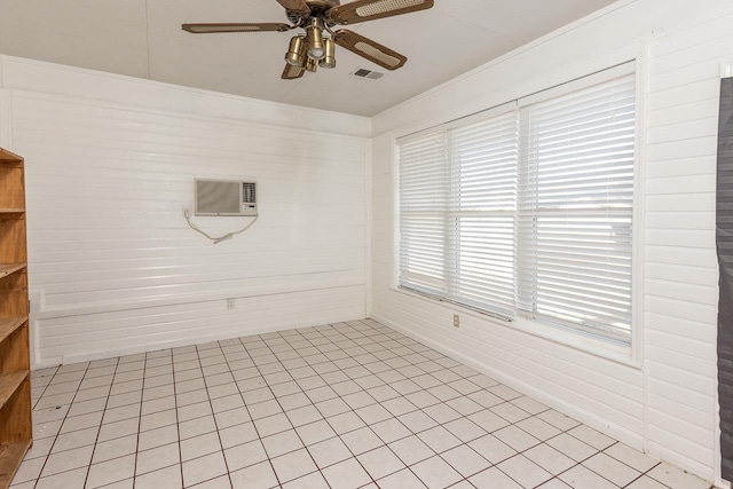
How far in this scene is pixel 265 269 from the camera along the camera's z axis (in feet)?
14.3

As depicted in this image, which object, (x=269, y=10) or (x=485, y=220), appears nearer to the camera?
(x=269, y=10)

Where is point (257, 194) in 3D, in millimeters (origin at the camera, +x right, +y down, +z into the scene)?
(-1252, -577, 4242)

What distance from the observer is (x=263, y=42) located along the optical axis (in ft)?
9.33

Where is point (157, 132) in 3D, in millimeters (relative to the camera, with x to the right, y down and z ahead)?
(-2106, -1131, 3732)

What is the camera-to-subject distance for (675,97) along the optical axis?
2.04 metres

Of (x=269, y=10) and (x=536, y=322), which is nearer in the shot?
(x=269, y=10)

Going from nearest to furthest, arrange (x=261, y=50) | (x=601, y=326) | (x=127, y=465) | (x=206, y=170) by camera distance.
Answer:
(x=127, y=465) < (x=601, y=326) < (x=261, y=50) < (x=206, y=170)

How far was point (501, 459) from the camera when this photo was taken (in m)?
2.12

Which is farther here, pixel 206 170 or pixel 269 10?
pixel 206 170

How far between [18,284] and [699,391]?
3.90m

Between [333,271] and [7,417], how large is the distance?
320 cm

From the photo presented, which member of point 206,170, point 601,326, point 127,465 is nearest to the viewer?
point 127,465

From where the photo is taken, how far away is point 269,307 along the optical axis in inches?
173

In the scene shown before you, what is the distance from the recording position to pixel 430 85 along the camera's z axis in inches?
146

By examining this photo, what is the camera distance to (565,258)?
2.62 metres

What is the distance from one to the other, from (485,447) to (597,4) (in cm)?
281

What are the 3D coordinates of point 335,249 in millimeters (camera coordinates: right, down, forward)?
(-409, 59, 4809)

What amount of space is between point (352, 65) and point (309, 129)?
56.2 inches

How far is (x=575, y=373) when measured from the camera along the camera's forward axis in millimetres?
2541

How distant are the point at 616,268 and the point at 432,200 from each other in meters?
1.92

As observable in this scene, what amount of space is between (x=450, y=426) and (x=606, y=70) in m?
2.50

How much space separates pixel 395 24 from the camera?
2.55m
